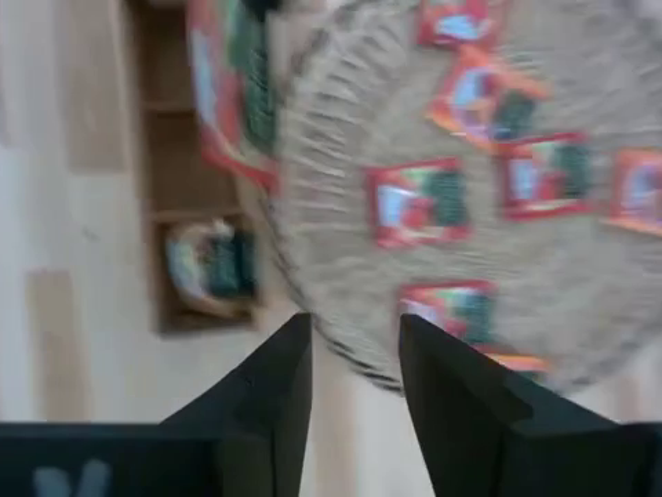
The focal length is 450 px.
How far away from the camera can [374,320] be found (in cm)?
37.0

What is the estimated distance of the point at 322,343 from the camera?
37.1 centimetres

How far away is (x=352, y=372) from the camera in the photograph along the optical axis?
0.374 metres

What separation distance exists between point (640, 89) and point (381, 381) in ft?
1.072

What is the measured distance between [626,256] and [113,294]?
0.430 m

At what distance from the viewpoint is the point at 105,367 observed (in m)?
0.359

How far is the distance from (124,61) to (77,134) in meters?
0.069

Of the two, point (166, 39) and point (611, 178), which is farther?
point (611, 178)

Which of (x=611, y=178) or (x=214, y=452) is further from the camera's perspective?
(x=611, y=178)

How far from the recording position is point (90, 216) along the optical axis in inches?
13.86

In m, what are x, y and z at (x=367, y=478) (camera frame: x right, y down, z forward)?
(0.031, 0.195, 0.379)

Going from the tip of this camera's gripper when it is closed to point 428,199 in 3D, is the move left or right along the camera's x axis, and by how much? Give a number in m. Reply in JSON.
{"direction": "right", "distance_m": 0.072}

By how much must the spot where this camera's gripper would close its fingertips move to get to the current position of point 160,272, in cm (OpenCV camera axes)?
(-12.8, -0.2, 20.5)

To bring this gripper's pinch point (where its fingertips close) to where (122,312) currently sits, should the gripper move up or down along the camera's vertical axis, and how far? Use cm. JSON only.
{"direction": "down", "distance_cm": 3.3}

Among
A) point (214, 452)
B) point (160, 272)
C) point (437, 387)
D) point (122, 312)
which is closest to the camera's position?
point (214, 452)

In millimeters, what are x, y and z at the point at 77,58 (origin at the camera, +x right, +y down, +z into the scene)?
(-201, -151, 345)

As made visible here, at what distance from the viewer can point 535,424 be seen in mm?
58

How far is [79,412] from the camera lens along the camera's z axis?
358 millimetres

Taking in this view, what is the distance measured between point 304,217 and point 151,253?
0.396ft

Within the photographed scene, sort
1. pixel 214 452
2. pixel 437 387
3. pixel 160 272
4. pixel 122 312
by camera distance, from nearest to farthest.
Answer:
1. pixel 214 452
2. pixel 437 387
3. pixel 160 272
4. pixel 122 312

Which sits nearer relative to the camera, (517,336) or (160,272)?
(160,272)

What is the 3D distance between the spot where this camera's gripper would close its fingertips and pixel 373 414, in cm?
29.5

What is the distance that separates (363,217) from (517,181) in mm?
131

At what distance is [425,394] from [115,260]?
1.083 ft

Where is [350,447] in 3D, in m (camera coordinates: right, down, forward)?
(0.017, 0.168, 0.377)

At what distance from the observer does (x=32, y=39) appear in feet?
1.120

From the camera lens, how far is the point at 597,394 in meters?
0.392
